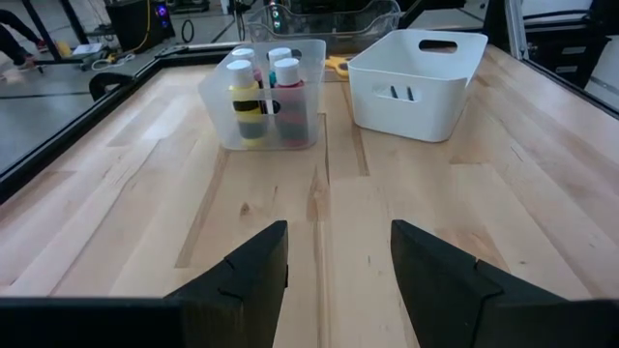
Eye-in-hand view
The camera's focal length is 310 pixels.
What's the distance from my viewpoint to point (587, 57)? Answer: 67 centimeters
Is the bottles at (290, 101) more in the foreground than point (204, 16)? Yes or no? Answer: yes
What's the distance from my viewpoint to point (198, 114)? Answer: 49 centimeters
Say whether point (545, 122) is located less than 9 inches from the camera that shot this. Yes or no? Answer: no
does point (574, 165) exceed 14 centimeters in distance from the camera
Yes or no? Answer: yes
